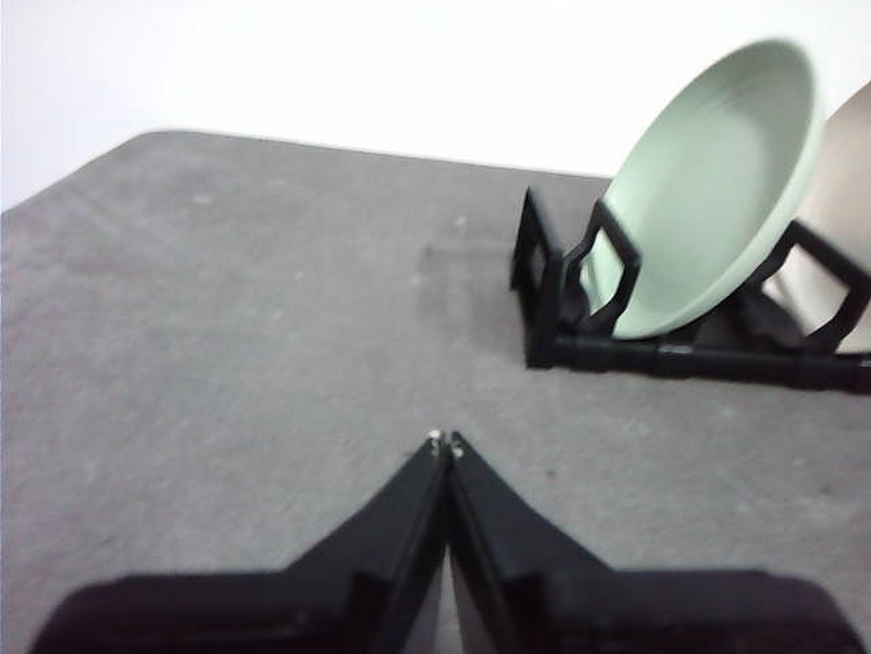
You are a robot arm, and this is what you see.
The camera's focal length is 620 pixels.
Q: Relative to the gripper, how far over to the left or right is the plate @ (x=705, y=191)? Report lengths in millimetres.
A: Best guess: 170 millimetres right.
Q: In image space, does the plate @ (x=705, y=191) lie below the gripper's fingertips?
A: No.
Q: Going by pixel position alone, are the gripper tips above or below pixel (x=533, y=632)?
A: In the image, the gripper tips are above pixel (x=533, y=632).
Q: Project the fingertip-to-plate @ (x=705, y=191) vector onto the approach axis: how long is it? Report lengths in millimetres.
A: Something like 297 millimetres.
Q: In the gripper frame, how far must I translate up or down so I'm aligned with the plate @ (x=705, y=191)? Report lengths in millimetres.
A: Just 13 millimetres up.
